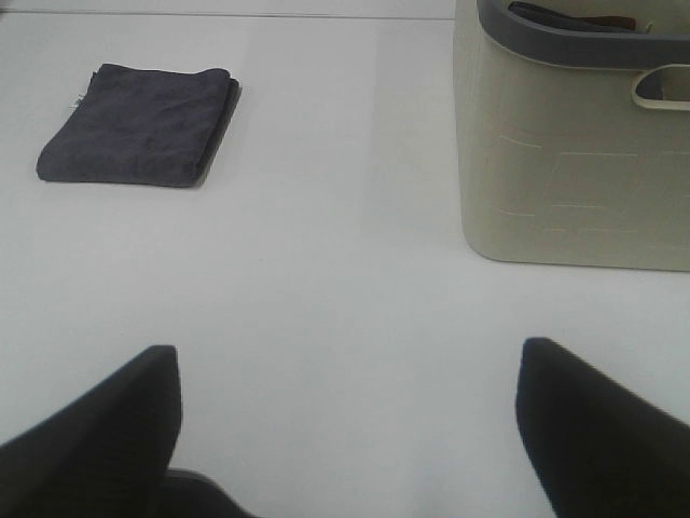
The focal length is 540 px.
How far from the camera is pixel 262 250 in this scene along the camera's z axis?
457 millimetres

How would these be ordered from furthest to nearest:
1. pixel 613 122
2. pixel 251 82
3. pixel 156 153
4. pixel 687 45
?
pixel 251 82, pixel 156 153, pixel 613 122, pixel 687 45

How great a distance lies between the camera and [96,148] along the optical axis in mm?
518

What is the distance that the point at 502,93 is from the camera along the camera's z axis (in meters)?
0.324

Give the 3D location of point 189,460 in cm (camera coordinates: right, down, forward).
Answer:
(-10.0, 14.1, 34.9)

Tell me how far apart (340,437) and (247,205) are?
22.7 centimetres

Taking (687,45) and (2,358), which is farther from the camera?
(2,358)

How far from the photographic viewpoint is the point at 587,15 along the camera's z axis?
23.62 inches

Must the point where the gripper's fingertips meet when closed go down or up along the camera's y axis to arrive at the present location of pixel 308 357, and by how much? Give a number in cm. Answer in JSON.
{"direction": "down", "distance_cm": 5.4}

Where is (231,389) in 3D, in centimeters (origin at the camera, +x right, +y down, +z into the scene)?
(-8.0, 10.4, 37.9)

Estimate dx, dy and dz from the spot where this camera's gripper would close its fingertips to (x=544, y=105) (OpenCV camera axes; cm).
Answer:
(11.5, -10.9, 19.4)

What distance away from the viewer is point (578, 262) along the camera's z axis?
1.418 ft

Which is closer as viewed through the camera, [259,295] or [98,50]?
[259,295]

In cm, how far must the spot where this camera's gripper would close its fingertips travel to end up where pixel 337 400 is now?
26.4

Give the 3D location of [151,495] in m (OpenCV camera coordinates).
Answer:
(-0.037, 0.049, 0.104)

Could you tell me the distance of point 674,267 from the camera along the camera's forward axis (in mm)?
424

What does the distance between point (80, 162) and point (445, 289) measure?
356 millimetres

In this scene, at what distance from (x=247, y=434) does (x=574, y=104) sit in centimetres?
28.7

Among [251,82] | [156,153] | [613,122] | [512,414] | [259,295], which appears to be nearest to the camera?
[613,122]

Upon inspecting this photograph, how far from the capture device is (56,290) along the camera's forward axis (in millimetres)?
435

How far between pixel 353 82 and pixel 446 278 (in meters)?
0.283

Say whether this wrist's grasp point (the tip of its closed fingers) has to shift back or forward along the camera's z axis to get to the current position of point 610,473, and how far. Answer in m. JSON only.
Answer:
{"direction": "back", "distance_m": 0.035}

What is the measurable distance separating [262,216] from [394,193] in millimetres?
122

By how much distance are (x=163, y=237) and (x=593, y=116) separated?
34.5 centimetres

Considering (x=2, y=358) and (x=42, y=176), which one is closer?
(x=2, y=358)

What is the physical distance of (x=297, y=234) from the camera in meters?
0.468

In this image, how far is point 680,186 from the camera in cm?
35.2
